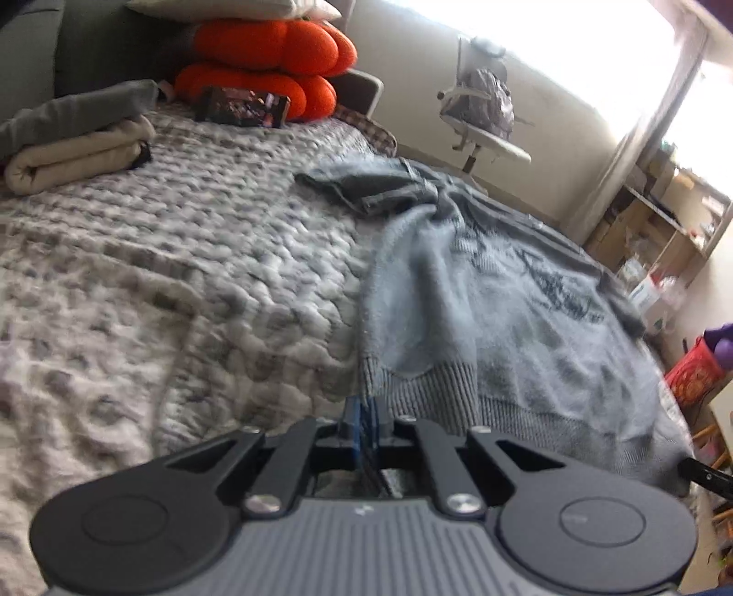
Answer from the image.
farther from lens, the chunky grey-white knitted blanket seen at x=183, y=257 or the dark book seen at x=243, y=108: dark book
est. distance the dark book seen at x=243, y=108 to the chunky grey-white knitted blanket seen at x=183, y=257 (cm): 44
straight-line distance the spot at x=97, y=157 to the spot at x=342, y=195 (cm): 30
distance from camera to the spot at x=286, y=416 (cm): 18
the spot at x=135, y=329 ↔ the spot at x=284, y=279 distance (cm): 10
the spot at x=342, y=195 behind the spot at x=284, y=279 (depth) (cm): 11
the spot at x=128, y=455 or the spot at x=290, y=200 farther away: spot at x=290, y=200
